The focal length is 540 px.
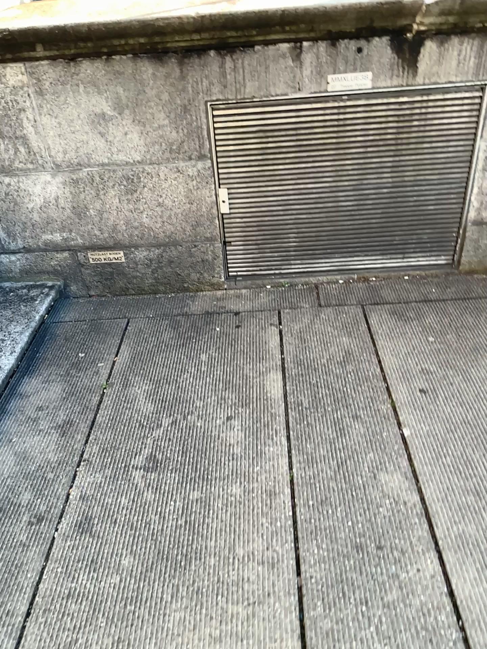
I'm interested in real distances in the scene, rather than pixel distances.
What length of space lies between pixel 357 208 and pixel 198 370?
107 cm

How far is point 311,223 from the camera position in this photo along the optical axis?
259cm

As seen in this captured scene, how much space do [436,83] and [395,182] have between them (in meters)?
0.44

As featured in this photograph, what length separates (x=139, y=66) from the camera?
220 cm

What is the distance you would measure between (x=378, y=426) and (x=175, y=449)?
2.43 feet

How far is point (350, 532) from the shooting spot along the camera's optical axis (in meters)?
1.60

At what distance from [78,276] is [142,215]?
0.50 metres

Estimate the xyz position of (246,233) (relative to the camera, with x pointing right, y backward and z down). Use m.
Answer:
(0.02, -2.63, -0.41)

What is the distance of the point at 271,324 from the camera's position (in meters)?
2.55

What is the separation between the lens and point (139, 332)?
2574 mm

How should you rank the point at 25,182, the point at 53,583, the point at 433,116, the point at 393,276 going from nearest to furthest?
the point at 53,583, the point at 433,116, the point at 25,182, the point at 393,276

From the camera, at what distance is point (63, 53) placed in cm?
215

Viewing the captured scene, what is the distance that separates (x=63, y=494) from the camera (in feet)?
5.91

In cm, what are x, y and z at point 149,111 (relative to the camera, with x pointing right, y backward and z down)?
(-40, -230, -88)

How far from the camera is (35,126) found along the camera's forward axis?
7.74ft

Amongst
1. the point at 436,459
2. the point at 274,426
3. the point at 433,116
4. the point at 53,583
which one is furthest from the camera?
the point at 433,116

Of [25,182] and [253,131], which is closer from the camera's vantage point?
[253,131]

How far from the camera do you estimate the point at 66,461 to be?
6.29ft

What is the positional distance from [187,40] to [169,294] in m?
1.22

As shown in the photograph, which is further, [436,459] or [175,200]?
[175,200]

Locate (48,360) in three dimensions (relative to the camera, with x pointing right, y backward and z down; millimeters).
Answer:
(-878, -2426, 192)

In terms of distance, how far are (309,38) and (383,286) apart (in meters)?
1.20
